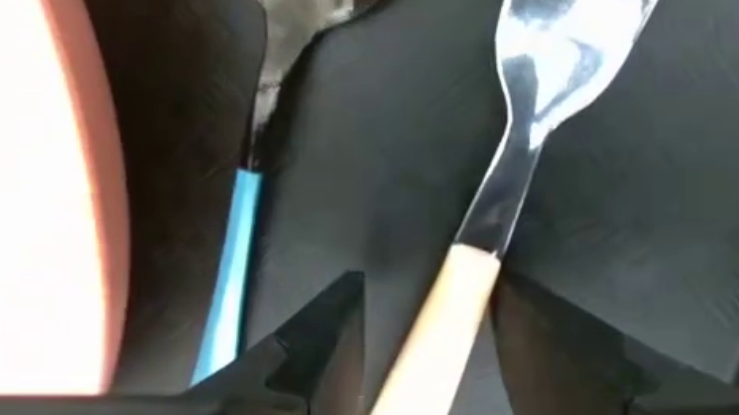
up/down move to align with the fork at pixel (501, 216) (tool frame):
up by 16 millimetres
left or right the fork at pixel (501, 216):
right
